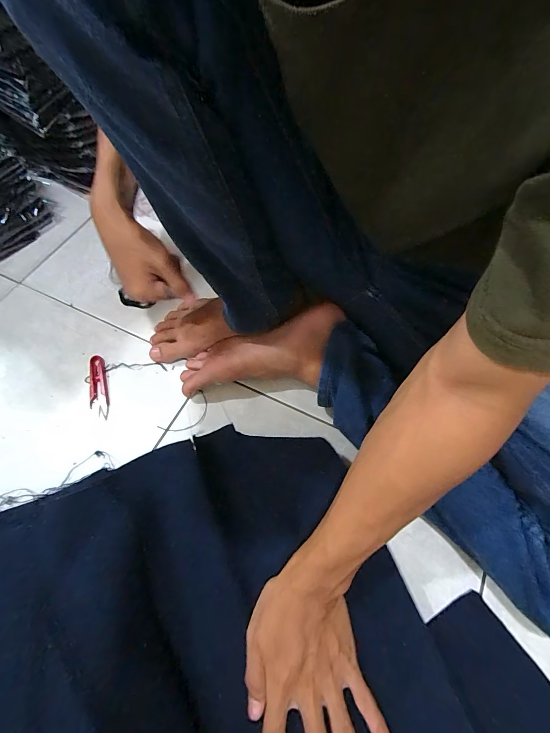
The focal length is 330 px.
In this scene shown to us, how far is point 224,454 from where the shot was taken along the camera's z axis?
0.374 m

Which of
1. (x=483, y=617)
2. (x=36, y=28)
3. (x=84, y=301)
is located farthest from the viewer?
(x=84, y=301)

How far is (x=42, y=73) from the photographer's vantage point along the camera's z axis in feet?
1.588

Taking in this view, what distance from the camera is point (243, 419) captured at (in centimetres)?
44.5

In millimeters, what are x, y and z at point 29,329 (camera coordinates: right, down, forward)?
(-395, -59, 531)

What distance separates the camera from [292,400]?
1.480ft

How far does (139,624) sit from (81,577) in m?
0.075

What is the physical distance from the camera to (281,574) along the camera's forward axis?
12.84 inches

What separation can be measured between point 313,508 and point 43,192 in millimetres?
711

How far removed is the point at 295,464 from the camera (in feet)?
1.228

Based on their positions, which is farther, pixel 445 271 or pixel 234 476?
pixel 234 476

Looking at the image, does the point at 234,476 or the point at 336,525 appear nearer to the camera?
the point at 336,525

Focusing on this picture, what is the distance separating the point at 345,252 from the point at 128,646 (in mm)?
438

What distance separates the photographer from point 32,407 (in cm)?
46.5

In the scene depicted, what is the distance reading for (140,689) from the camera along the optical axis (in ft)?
0.973

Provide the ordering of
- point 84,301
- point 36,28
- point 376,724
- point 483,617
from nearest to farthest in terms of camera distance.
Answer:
point 36,28 → point 376,724 → point 483,617 → point 84,301

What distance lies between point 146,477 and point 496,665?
1.273 feet

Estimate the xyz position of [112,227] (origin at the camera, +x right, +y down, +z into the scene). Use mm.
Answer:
(-176, -151, 357)

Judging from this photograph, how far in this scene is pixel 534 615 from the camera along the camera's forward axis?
0.918 ft

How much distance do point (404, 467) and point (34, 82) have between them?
710 millimetres

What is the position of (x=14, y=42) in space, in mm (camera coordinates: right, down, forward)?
(-353, -439, 446)

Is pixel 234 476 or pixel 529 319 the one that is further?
pixel 234 476

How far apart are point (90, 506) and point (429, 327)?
41.6 cm
